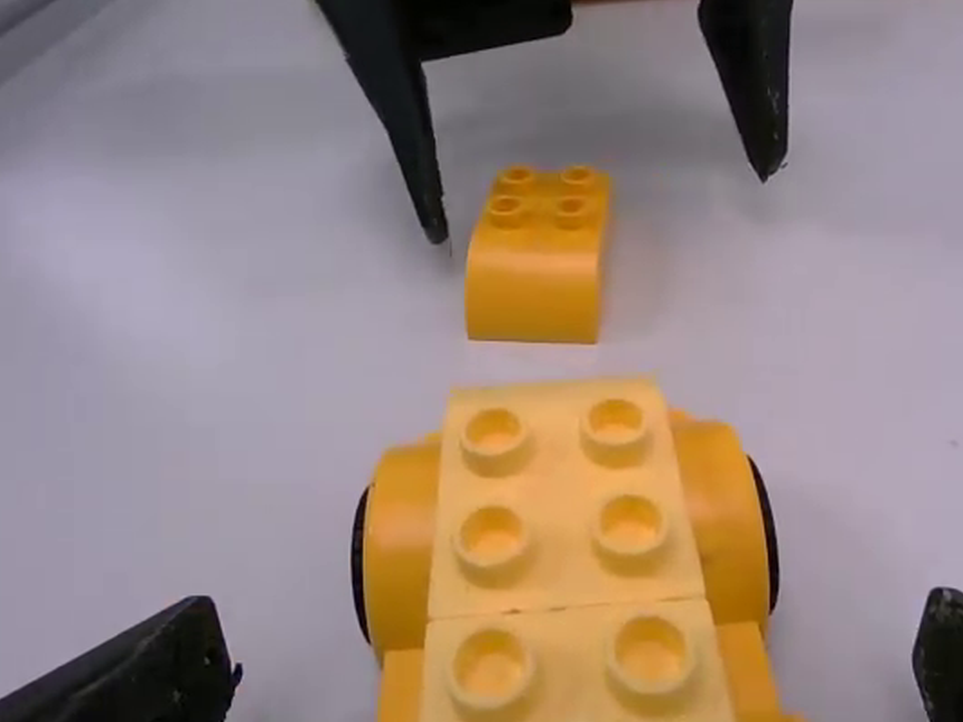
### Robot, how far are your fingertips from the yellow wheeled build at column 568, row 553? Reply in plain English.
About 18 mm from the yellow wheeled build at column 568, row 553.

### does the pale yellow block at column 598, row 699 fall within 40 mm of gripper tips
Yes.

